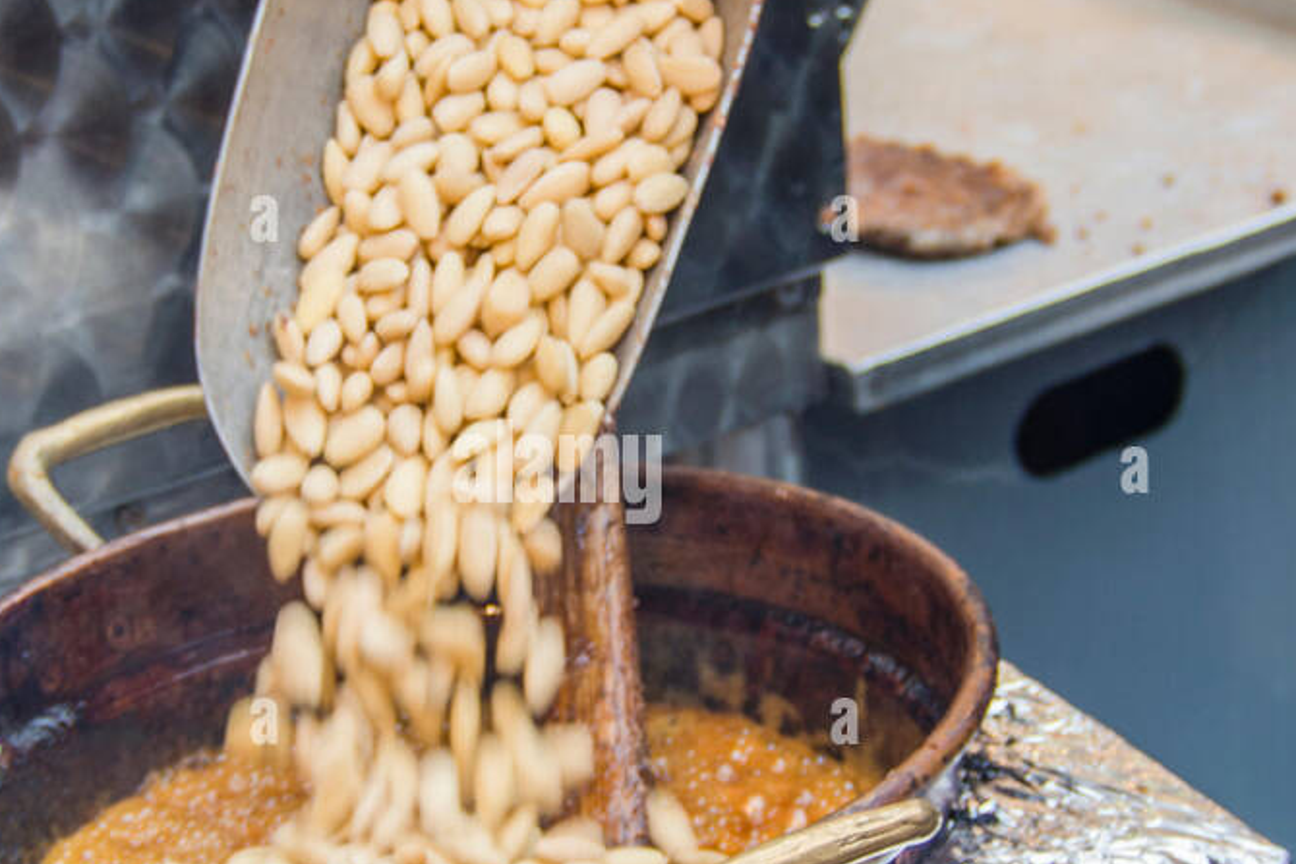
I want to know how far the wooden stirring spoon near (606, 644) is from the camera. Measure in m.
Approx. 1.492 meters
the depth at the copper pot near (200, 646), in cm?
Approx. 160.4 centimeters
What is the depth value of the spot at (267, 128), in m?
Approx. 1.566 meters
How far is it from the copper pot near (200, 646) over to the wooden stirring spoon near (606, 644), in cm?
Approx. 18.8 centimeters
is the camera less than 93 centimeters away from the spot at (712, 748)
No
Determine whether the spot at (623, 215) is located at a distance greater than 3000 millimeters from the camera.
No
